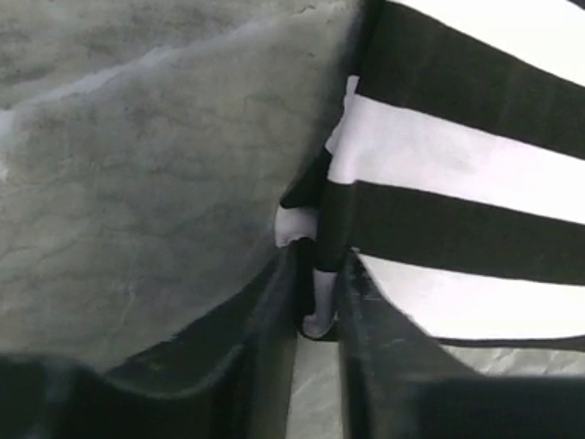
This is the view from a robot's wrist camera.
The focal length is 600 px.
At what distance from the camera does the surface at 95,364 appear, in cm? Answer in a sentence.
The depth of the surface at 95,364 is 13.9 cm.
Which sits further from the lens, the surface at 254,344 or the surface at 385,230? Answer in a sentence.
Ranking the surface at 385,230 and the surface at 254,344 by depth, the farther comes out as the surface at 385,230.
What's the distance to the surface at 101,253 from the camera position, in cm? Answer in a sentence.
From where the picture was taken, the surface at 101,253 is about 12.9 cm away.
In this picture, how far from the camera is the surface at 57,126, in cm? Answer in a sentence.
Relative to the camera, the surface at 57,126 sits at a depth of 11.6 cm.
